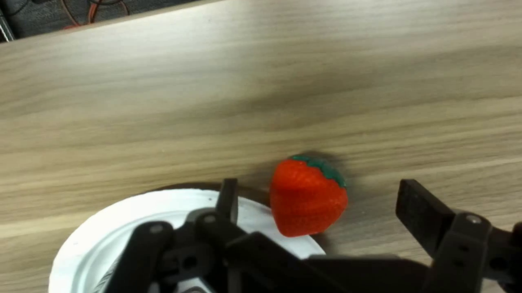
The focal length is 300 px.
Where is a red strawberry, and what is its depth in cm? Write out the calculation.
Location: (308, 196)
Opposite edges: (302, 156), (313, 233)
Size in the image = √((313 - 302)² + (233 - 156)²) = 78 px
Physical size ≈ 4.5 cm
Depth = focal length · physical size / size in the image = 300 · 4.5 / 78 = 17.3 cm
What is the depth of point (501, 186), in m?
0.198
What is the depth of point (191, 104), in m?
0.190
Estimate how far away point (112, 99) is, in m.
0.191
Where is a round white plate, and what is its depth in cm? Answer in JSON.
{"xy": [93, 246], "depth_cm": 20.2}
